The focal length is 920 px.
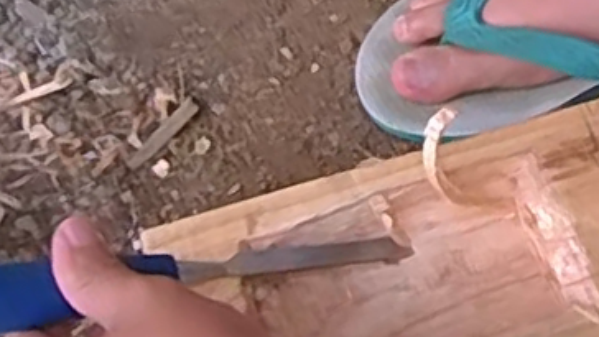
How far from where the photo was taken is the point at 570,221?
0.409 metres

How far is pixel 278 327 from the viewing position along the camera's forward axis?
417mm

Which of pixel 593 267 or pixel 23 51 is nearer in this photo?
pixel 593 267

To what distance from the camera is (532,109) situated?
0.475 m

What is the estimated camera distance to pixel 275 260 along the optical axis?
15.99 inches

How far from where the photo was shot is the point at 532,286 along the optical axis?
0.433m

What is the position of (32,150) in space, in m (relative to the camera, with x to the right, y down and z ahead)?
(-0.141, -0.010, 0.495)

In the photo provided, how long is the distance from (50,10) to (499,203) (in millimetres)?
275

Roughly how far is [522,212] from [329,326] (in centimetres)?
10.7

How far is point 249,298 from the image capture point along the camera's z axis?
1.363 ft

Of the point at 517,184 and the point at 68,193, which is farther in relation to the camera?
the point at 68,193

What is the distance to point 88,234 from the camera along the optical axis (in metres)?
0.350

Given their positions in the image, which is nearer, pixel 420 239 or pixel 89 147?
pixel 420 239

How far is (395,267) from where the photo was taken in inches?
17.51

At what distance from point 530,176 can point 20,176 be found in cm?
26.0

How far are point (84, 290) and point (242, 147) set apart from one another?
0.565 ft

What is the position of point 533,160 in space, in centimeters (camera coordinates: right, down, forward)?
(11.0, -0.4, 42.4)

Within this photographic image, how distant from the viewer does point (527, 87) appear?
1.560 feet

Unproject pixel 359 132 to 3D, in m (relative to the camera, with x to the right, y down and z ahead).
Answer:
(0.033, -0.020, 0.494)

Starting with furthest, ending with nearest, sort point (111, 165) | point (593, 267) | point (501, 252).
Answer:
point (111, 165) → point (501, 252) → point (593, 267)

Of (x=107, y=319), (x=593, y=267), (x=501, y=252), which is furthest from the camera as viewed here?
(x=501, y=252)

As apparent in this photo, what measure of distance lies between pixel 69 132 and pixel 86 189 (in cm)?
3.6

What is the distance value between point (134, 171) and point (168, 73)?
0.198ft
